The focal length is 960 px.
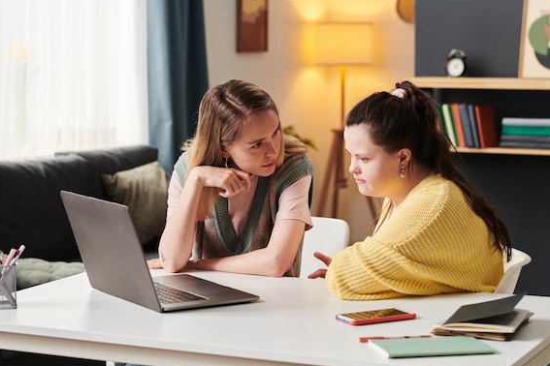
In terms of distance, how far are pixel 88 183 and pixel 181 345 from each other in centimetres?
270

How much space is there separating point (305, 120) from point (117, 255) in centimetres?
493

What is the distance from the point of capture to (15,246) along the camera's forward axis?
3.63 m

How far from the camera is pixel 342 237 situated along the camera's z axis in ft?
9.13

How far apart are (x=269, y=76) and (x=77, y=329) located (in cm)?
463

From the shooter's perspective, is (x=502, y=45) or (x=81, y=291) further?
(x=502, y=45)

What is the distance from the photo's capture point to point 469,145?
4598 mm

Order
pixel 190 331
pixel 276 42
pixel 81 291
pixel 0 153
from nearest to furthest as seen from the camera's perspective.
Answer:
pixel 190 331 < pixel 81 291 < pixel 0 153 < pixel 276 42

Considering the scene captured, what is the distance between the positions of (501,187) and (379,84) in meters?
2.21

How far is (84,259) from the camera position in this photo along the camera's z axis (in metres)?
2.17

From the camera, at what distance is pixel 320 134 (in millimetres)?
7046

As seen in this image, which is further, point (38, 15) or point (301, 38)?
point (301, 38)

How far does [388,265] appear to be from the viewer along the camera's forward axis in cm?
198

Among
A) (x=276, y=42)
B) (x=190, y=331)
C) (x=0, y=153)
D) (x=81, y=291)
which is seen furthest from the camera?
(x=276, y=42)

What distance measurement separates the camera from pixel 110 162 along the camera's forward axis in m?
4.44

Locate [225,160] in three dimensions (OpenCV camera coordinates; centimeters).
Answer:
(-13, -6, 255)

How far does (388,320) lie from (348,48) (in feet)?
16.0

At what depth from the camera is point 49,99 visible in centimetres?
435

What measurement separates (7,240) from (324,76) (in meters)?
3.84

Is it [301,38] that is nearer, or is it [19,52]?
[19,52]

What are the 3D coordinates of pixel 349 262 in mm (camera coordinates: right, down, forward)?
(158, 170, 2040)

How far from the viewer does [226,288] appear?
210 cm

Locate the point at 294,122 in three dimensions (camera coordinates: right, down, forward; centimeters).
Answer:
(13, -42, 667)
